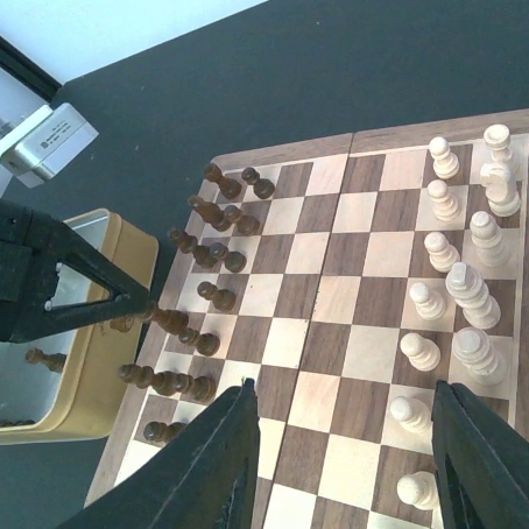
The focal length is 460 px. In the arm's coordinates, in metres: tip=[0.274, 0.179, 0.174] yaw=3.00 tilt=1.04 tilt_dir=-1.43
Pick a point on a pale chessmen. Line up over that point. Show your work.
Pale chessmen: pixel (467, 287)
Spot straight below the gripper: (486, 471)
Error right in the picture ≈ 0.016 m (measured parallel to the ground, though from here the point appears left of the landing spot)
Error up in the picture ≈ 0.066 m
Picture right, in the arm's axes = (cos(yaw), sin(yaw)) = (cos(3.00), sin(3.00)) = (-0.990, 0.141)
Picture up, in the arm's axes = (-sin(yaw), cos(yaw)) = (-0.141, -0.990)
Move = error right × picture right + error up × picture up = 0.016 × (-0.990, 0.141) + 0.066 × (-0.141, -0.990) = (-0.025, -0.063) m
Goal = tip + move = (0.274, 0.179) + (-0.025, -0.063) = (0.249, 0.116) m
Length of the move = √((-0.025)² + (-0.063)²) = 0.068 m
Lined up before moving (within 0.02 m)? 0.068 ≥ 0.02, so no
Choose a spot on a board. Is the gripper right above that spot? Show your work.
Board: pixel (322, 314)
Spot straight below the gripper: (486, 471)
Error right in the picture ≈ -0.080 m
Error up in the picture ≈ 0.088 m
Picture right, in the arm's axes = (cos(yaw), sin(yaw)) = (cos(3.00), sin(3.00)) = (-0.990, 0.141)
Picture up, in the arm's axes = (-sin(yaw), cos(yaw)) = (-0.141, -0.990)
Move = error right × picture right + error up × picture up = -0.080 × (-0.990, 0.141) + 0.088 × (-0.141, -0.990) = (0.067, -0.098) m
Goal = tip + move = (0.274, 0.179) + (0.067, -0.098) = (0.341, 0.081) m
Length of the move = √(0.067² + (-0.098)²) = 0.119 m
Lined up (within 0.02 m)? 0.119 ≥ 0.02, so no
